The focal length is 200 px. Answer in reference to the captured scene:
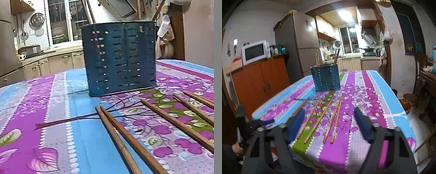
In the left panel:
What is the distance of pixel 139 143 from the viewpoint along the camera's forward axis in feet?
0.642

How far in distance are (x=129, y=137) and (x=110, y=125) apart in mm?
42

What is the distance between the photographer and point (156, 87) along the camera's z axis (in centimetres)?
41.4

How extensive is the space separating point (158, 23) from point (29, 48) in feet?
6.394

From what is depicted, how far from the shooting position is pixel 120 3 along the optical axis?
2.627m

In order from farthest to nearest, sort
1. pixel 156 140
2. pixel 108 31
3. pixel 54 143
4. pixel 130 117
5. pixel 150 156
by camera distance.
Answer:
1. pixel 108 31
2. pixel 130 117
3. pixel 54 143
4. pixel 156 140
5. pixel 150 156

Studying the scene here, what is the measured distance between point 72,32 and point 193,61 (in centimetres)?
259.4

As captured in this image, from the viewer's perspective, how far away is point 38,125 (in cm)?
29.0

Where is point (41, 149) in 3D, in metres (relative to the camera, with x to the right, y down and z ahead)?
(-0.076, 0.068, 0.214)

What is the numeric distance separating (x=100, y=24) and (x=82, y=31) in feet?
0.124

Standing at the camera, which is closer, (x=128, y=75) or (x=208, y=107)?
(x=208, y=107)

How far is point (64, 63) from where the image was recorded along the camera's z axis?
10.555ft

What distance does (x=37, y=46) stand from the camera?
9.982ft

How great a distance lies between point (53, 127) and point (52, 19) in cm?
367.4

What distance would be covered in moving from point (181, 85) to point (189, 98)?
90 mm

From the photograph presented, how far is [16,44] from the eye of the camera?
3163 mm

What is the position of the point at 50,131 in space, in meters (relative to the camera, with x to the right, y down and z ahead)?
(-0.078, 0.057, 0.262)

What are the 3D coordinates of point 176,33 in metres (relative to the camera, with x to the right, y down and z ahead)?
(0.569, -0.489, 1.626)

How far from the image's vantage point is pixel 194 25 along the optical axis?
5.194ft

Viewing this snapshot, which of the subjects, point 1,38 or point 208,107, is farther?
point 1,38

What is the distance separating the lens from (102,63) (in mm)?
375

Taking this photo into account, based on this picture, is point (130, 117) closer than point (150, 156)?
No

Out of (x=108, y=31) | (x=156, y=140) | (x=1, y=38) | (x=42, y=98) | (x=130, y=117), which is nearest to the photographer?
(x=156, y=140)
